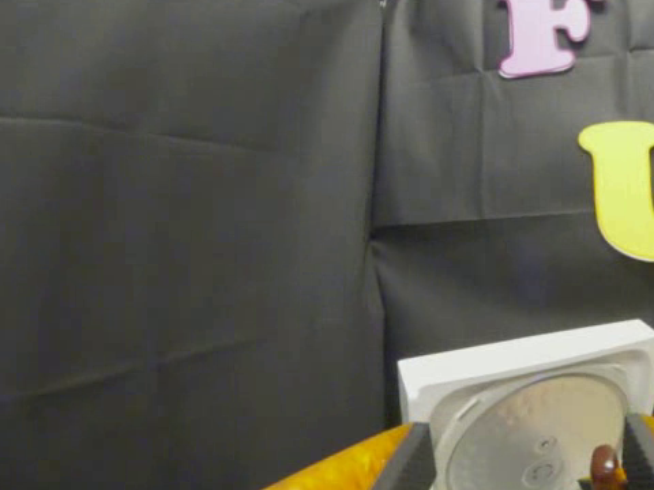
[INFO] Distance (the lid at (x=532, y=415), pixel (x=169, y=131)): 73.3 centimeters.
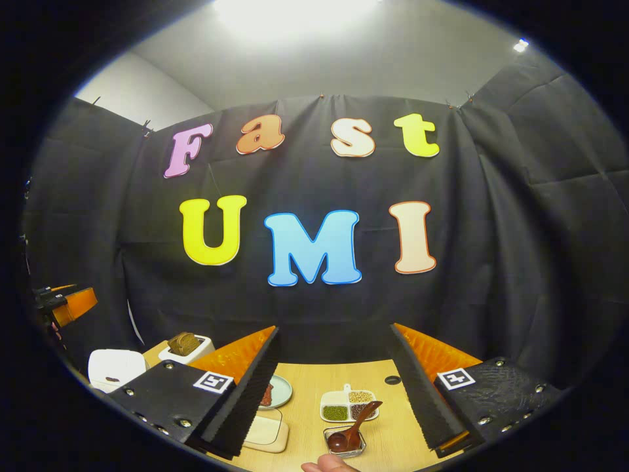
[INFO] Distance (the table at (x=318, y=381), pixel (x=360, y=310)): 33.3 centimeters.
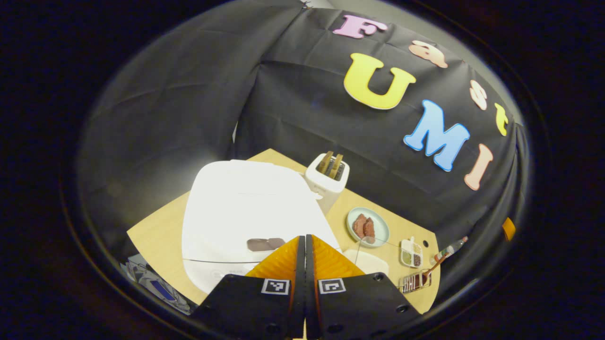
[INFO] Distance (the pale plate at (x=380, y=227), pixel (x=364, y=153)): 43.7 centimeters.
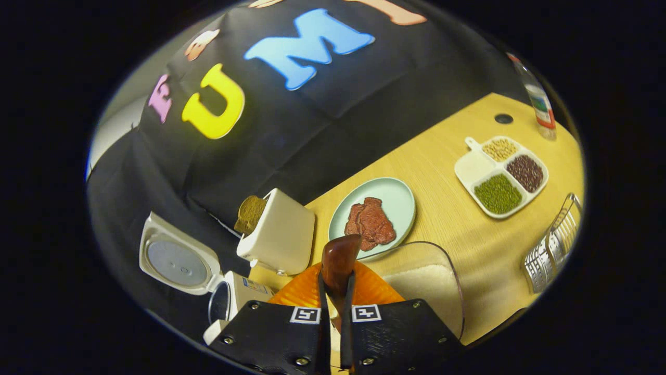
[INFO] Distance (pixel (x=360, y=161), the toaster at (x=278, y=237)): 37.3 centimeters.
